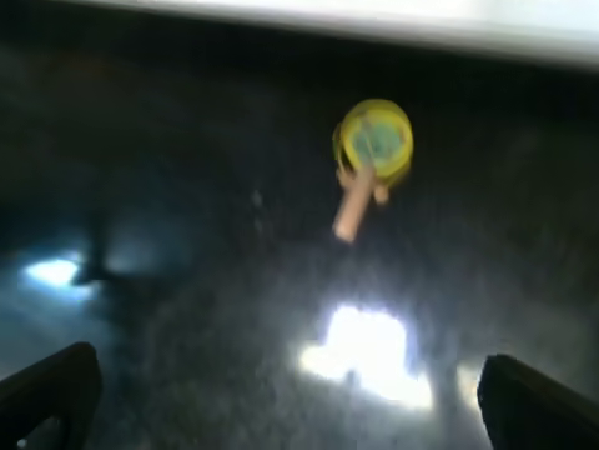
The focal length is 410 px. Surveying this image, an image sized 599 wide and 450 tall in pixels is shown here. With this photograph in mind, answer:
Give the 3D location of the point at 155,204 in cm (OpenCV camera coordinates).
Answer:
(-12.4, -1.8, 35.1)

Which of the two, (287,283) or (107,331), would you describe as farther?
(107,331)

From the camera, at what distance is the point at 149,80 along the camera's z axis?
1.153 ft

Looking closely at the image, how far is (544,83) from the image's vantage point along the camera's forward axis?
283 millimetres

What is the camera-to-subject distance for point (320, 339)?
0.319 meters

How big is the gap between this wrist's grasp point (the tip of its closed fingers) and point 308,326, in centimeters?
22.7

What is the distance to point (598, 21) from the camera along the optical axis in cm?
27.4

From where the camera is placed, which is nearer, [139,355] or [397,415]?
[397,415]

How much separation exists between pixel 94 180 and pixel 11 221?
0.329ft

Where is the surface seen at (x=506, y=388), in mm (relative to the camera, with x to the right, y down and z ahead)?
(45, 35, 88)

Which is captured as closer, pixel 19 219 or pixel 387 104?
pixel 387 104

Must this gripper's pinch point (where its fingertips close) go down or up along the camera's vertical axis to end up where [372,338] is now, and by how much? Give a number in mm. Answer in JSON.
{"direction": "down", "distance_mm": 54}

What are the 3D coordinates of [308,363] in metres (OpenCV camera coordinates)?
(0.007, 0.109, 0.321)

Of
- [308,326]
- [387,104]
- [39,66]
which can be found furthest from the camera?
[39,66]

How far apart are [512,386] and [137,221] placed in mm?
329

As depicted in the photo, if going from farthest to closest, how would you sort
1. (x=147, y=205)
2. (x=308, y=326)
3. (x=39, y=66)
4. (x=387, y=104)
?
(x=39, y=66)
(x=147, y=205)
(x=308, y=326)
(x=387, y=104)

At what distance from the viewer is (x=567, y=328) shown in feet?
0.923

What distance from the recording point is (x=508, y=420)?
0.286ft

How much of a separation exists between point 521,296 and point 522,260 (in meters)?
0.026

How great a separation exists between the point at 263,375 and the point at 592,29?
342mm

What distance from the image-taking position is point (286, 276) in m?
0.327

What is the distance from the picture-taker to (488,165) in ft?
0.959

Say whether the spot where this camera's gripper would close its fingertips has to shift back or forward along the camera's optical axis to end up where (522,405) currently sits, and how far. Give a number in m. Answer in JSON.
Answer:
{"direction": "back", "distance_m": 0.017}

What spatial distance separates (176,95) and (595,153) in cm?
31.9

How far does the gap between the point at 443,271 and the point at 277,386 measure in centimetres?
15.8

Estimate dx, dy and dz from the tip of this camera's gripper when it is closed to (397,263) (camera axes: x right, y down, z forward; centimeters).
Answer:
(7.4, -0.3, 20.9)

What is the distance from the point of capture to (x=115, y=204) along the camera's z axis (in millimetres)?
359
